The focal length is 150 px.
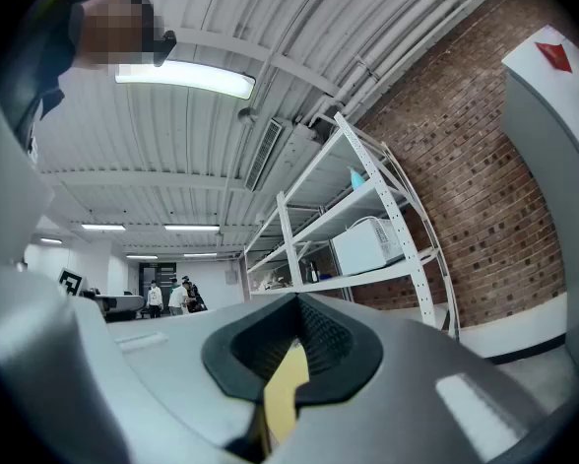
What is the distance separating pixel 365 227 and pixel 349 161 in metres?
0.64

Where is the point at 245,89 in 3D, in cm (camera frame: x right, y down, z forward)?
(-37.4, -112.3, 87.0)

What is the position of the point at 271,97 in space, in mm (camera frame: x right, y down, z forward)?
(-224, -1446, 1247)

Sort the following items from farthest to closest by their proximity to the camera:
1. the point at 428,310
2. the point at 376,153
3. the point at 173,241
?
the point at 173,241 → the point at 376,153 → the point at 428,310

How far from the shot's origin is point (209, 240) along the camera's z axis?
4879mm

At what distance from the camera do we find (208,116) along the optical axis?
1301 millimetres

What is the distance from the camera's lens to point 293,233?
2.45 m

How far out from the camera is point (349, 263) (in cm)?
80.7

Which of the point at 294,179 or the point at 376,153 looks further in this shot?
the point at 294,179

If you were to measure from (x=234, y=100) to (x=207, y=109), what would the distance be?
32.5cm

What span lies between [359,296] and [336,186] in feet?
3.80

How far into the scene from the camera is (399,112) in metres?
0.90

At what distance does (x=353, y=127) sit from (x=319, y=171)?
0.43m

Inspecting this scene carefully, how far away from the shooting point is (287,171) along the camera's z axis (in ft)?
6.62

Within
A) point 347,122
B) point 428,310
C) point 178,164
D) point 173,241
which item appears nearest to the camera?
point 428,310

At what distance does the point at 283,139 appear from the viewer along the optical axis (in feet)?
5.14

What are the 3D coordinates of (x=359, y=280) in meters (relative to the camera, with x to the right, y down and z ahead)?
(0.365, 0.258, 0.716)

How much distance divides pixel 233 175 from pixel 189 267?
4918 millimetres

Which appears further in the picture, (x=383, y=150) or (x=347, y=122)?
(x=383, y=150)

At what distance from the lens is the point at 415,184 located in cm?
91.2

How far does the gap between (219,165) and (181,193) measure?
41.61 inches

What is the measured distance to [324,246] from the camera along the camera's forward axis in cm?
181.9

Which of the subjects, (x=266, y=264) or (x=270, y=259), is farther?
(x=266, y=264)
